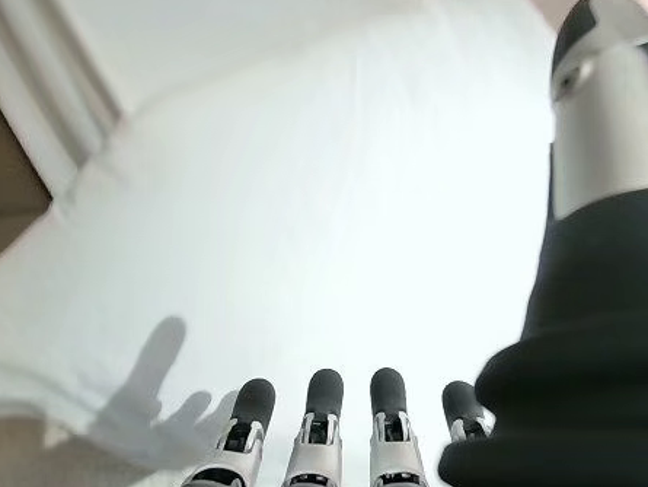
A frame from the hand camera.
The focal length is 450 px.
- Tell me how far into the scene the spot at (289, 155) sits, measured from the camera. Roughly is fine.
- 394 mm
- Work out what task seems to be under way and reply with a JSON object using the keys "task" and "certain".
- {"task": "reaching over or handling a white cloth item", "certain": false}
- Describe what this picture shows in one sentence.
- A robotic hand with dark fingertips is held over a smooth, brightly lit white fabric surface, casting a shadow on it.
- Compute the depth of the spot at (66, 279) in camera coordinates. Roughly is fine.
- 304 mm
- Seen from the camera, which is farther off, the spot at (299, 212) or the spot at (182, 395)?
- the spot at (299, 212)
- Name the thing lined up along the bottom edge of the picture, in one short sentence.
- Those are the silver robotic fingers with dark grey tips.
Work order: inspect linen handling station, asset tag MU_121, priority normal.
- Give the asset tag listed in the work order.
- MU_121
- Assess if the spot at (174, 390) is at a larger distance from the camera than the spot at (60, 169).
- no
